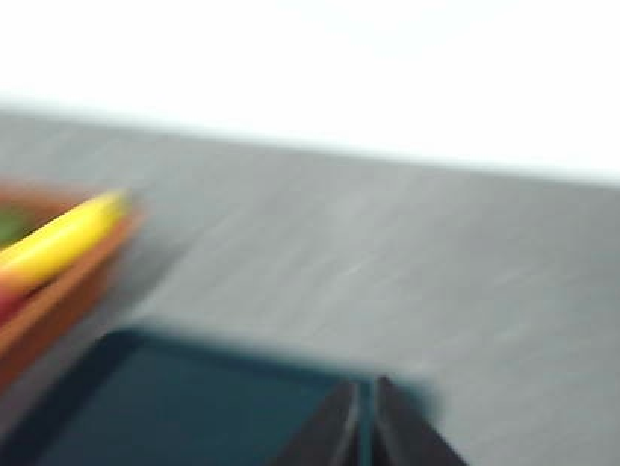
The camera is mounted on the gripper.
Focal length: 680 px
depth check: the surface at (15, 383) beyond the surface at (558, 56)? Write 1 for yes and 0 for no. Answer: 0
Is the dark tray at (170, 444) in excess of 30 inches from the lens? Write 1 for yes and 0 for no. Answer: 0
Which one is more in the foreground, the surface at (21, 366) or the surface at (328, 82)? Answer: surface at (21, 366)
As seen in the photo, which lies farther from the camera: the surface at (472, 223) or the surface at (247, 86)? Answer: surface at (247, 86)
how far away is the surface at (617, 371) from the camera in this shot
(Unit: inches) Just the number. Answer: 19.2
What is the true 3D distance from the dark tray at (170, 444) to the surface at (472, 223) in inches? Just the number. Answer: 14.0
